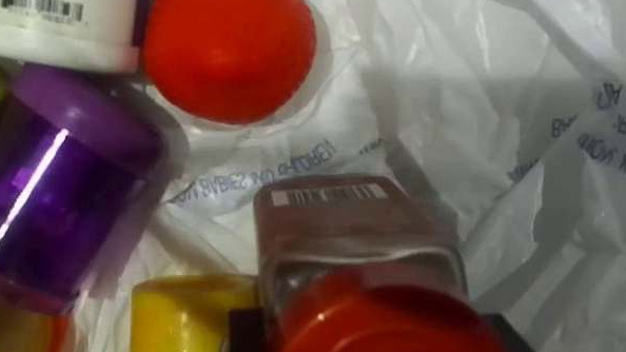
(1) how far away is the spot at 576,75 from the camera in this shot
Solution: The range from the camera to the spot at 576,75 is 8.1 inches.
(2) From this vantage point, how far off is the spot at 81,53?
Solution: The distance from the camera to the spot at 81,53 is 6.9 inches.
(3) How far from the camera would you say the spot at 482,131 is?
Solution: The camera is separated from the spot at 482,131 by 8.8 inches.
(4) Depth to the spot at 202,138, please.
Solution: The depth of the spot at 202,138 is 8.9 inches.
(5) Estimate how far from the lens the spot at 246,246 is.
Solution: The picture puts the spot at 246,246 at a depth of 9.1 inches.
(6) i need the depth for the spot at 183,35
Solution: In camera coordinates, the spot at 183,35 has a depth of 7.3 inches.
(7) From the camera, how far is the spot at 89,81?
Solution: The spot at 89,81 sits 7.3 inches from the camera.
